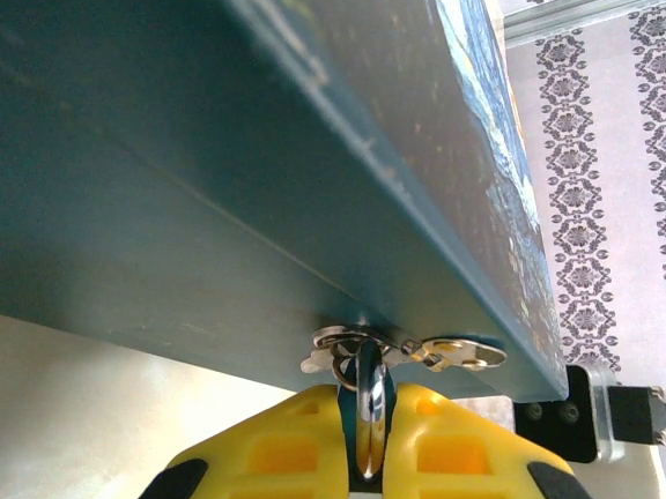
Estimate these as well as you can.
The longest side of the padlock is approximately 2 cm.
